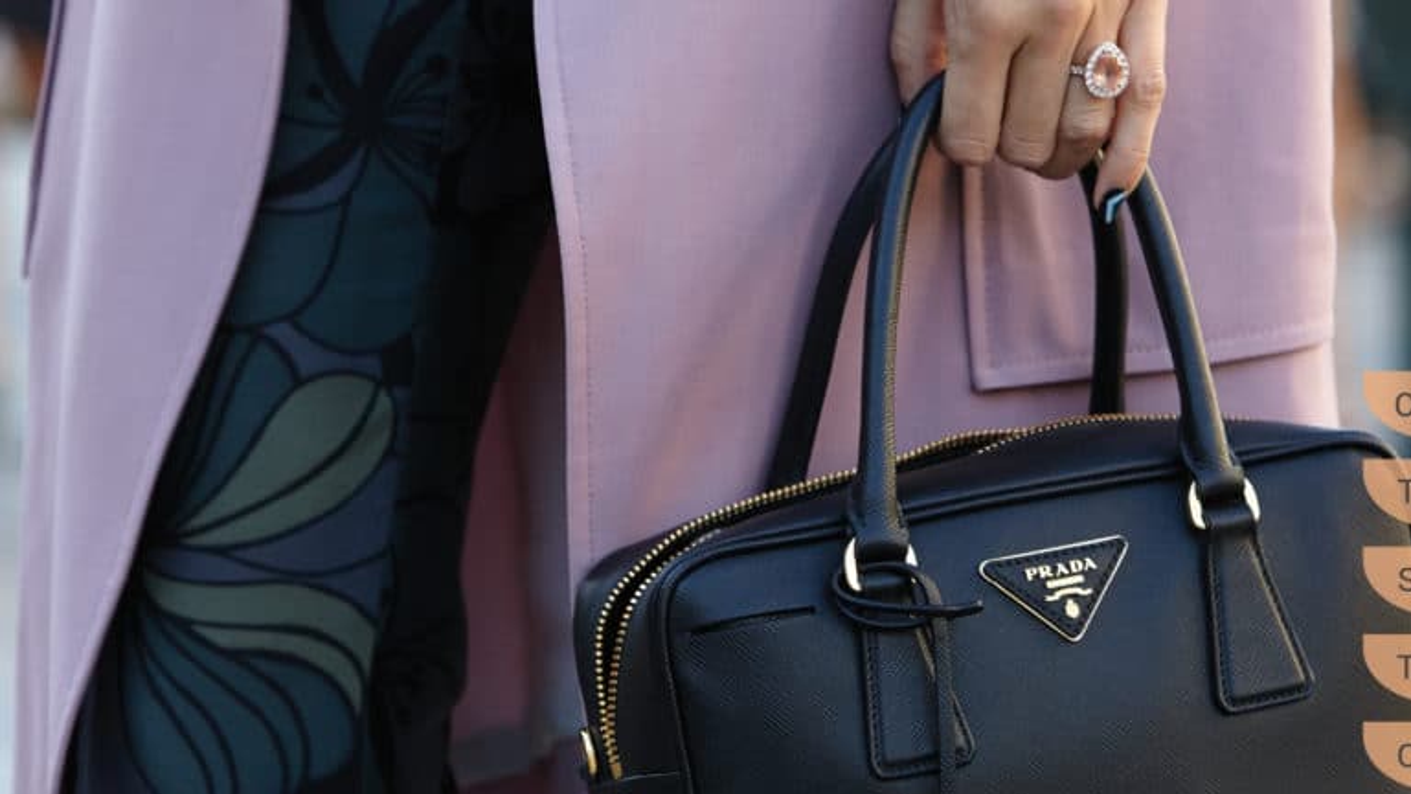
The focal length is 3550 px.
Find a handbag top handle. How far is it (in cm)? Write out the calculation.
Location: (879, 361)
Edges: (868, 322), (1219, 405)
Apparent span = √((1219 - 868)² + (405 - 322)²) = 361 px
Real span ≈ 11.2 cm
Depth = focal length · real span / apparent span = 3550 · 11.2 / 361 = 110.1 cm
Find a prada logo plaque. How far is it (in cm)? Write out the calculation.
Location: (1061, 581)
Edges: (982, 578), (1116, 572)
Apparent span = √((1116 - 982)² + (578 - 572)²) = 134 px
Real span ≈ 4.2 cm
Depth = focal length · real span / apparent span = 3550 · 4.2 / 134 = 111.3 cm
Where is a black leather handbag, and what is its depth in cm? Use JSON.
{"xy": [993, 714], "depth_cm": 109.3}
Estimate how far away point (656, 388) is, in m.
1.118
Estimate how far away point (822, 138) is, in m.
1.132
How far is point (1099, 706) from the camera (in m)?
1.104
